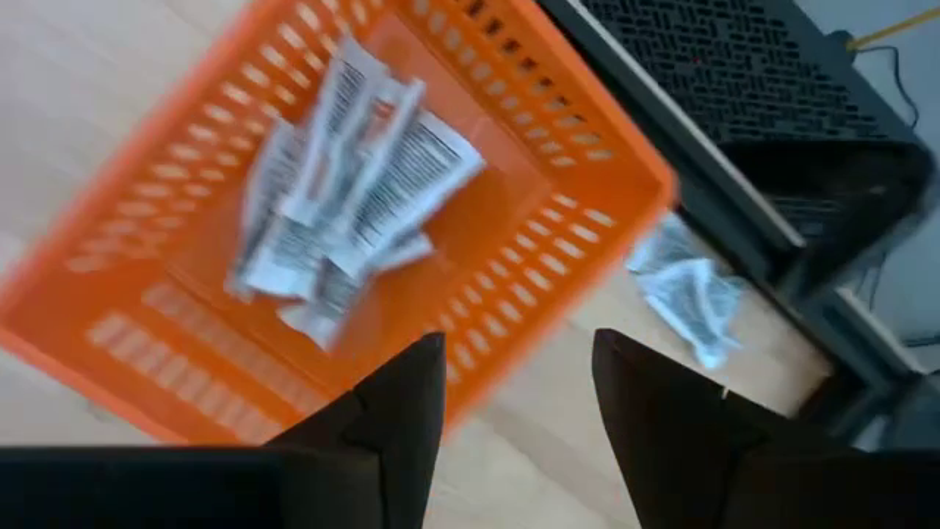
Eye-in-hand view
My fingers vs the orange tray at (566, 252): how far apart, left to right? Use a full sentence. The lateral move that lines the hand up with the orange tray at (566, 252) is 2.0 cm right.
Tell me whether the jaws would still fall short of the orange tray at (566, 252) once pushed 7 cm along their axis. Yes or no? No.
